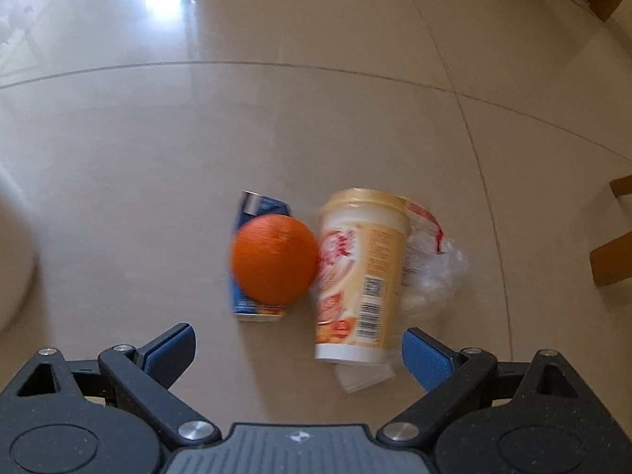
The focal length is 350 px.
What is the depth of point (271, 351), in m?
0.300
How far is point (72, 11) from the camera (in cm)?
40.2
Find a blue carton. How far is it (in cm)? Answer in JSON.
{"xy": [253, 204], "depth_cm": 30.4}
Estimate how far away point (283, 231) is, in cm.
26.9
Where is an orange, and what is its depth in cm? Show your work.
Position in the image: (273, 252)
Edges: (271, 304), (277, 214)
Apparent span = sqrt((277 - 271)^2 + (304 - 214)^2) = 90 px
Real span: about 7.1 cm
Distance = focal length * real span / apparent span = 350 * 7.1 / 90 = 27.6 cm
